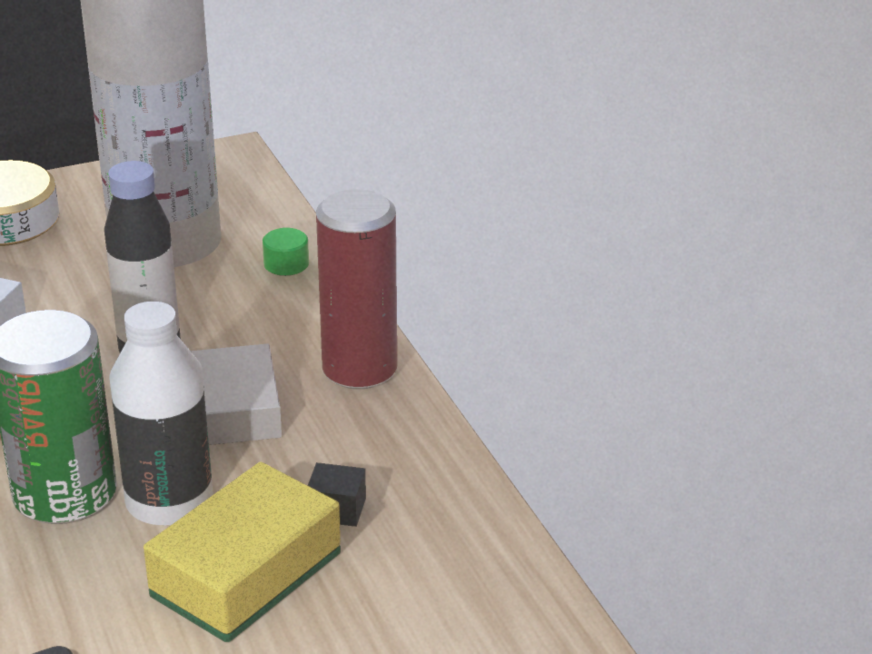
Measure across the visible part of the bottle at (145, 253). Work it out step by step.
Actual size ≈ 4.4 cm
Endpoints: (107, 258), (172, 251)
Size in pixels = √((172 - 107)² + (258 - 251)²) = 65 px
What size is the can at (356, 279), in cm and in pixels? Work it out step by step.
Actual size ≈ 14.0 cm
Endpoints: (355, 189), (359, 389)
Size in pixels = √((359 - 355)² + (389 - 189)²) = 200 px
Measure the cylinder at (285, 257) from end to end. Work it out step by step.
Actual size ≈ 3.8 cm
Endpoints: (285, 228), (285, 275)
Size in pixels = 275 - 228 = 47 px
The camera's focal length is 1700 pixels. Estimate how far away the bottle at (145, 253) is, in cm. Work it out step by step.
Distance = focal length · actual size / size in pixels = 1700 · 4.4 / 65 = 115.1 cm
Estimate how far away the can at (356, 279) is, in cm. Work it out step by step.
Distance = focal length · actual size / size in pixels = 1700 · 14.0 / 200 = 119.0 cm
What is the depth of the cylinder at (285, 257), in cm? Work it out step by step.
Distance = focal length · actual size / size in pixels = 1700 · 3.8 / 47 = 137.4 cm
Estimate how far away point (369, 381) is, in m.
1.176
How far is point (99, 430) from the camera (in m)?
1.042
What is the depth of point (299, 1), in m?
3.341
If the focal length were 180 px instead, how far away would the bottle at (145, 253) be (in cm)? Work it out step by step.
Distance = focal length · actual size / size in pixels = 180 · 4.4 / 65 = 12.2 cm
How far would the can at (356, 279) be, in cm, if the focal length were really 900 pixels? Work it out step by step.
Distance = focal length · actual size / size in pixels = 900 · 14.0 / 200 = 63.0 cm
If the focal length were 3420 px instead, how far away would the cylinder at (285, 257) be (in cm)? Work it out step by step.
Distance = focal length · actual size / size in pixels = 3420 · 3.8 / 47 = 276.5 cm
